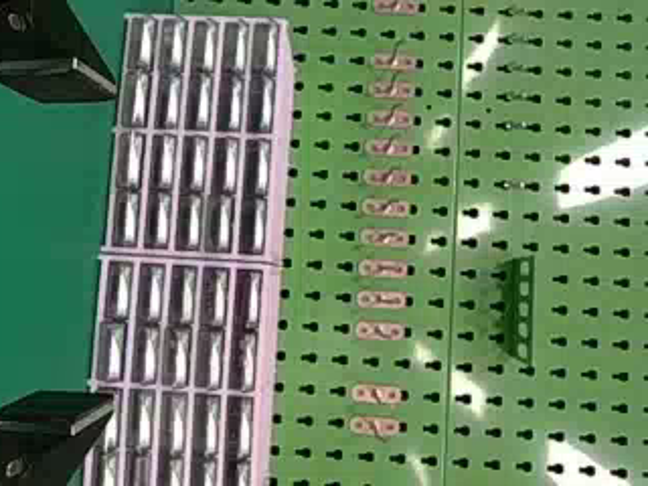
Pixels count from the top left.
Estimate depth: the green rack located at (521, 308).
around 27.0 inches

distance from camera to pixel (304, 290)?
around 27.7 inches

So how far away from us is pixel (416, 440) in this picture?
around 26.8 inches

